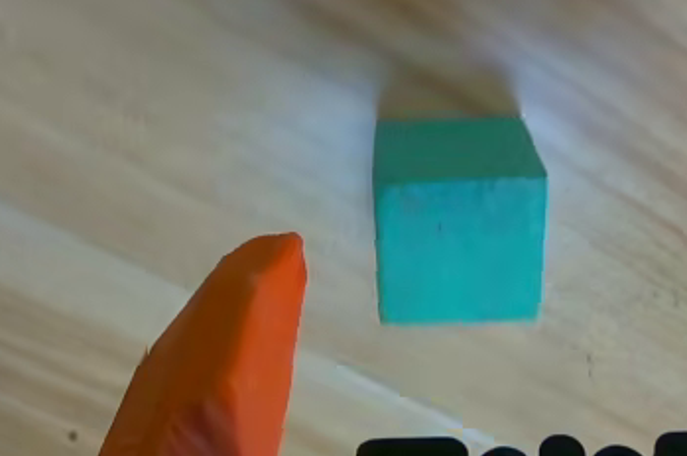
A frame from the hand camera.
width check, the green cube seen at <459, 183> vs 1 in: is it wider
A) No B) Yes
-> B
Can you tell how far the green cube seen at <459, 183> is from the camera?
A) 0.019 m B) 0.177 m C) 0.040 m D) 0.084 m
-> B
